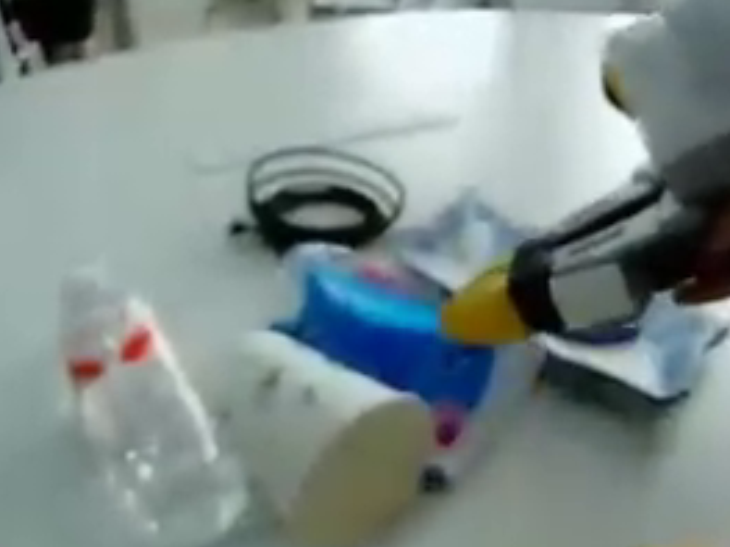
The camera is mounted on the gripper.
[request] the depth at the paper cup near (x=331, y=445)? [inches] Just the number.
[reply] 7.8
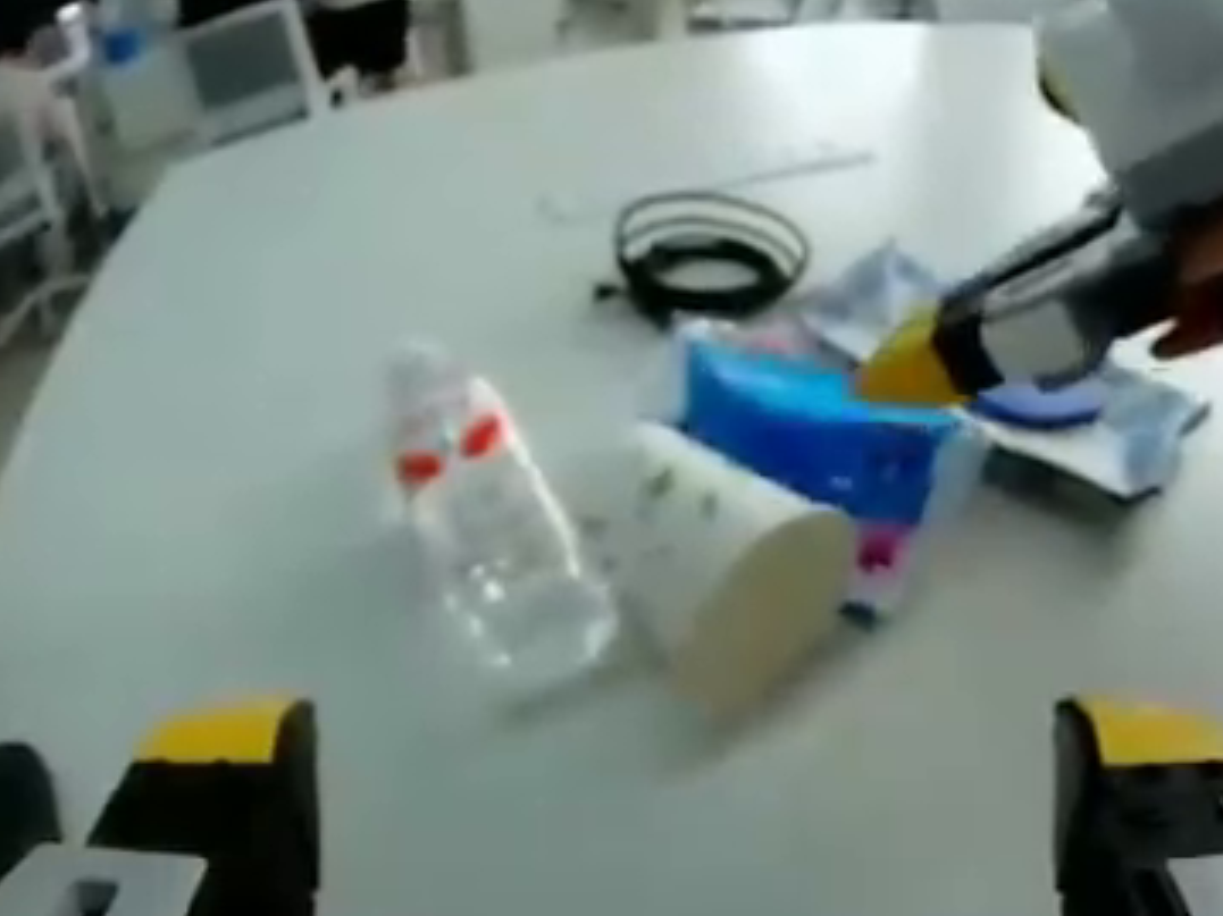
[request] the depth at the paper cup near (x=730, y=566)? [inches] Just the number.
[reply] 7.7
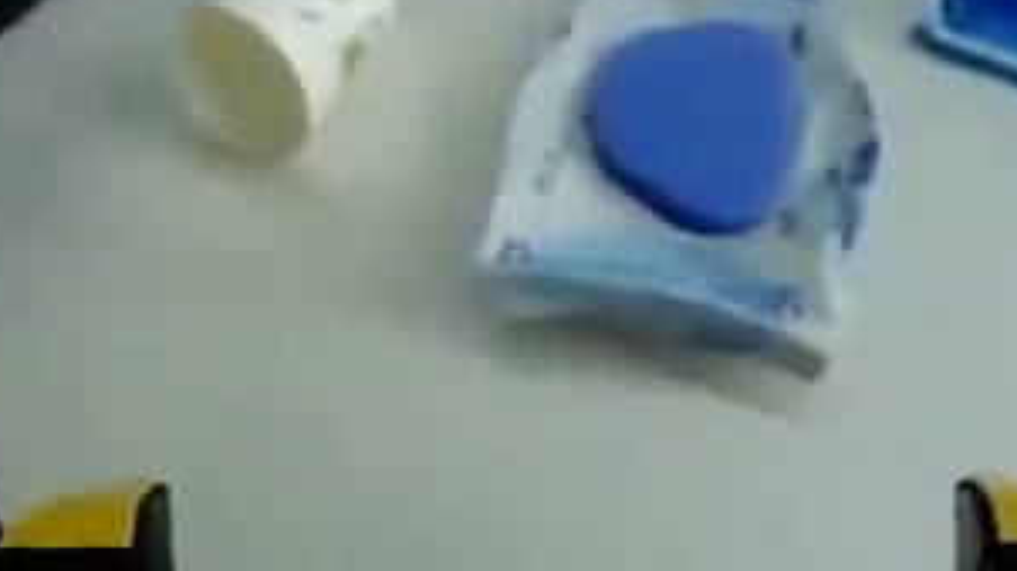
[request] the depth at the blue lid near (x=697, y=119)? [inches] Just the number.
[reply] 9.8
